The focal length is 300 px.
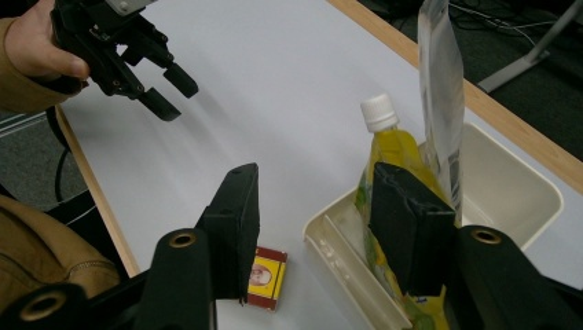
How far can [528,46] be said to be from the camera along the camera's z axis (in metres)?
1.602

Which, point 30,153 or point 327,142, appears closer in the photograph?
point 327,142

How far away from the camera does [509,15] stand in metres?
1.721

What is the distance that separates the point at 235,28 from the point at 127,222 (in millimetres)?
383

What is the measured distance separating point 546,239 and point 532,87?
57.68 inches

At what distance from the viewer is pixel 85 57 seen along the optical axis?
0.272 meters

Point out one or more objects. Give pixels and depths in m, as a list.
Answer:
- white cap (378, 109): 0.192 m

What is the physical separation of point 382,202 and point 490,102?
52.7 centimetres

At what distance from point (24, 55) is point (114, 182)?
0.534 ft

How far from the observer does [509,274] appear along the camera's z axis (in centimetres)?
5.6

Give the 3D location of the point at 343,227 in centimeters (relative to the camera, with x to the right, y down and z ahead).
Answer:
(6.3, 7.6, 36.0)

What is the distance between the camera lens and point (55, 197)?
3.496 ft

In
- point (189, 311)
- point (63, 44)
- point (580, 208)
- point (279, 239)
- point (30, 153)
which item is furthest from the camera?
point (30, 153)

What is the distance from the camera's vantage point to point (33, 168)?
1.117 meters

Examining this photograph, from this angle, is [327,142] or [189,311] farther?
[327,142]

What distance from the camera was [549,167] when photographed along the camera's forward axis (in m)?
0.440

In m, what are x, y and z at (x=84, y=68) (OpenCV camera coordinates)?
(-0.191, -0.090, 0.274)

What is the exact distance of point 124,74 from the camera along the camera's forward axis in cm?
28.7
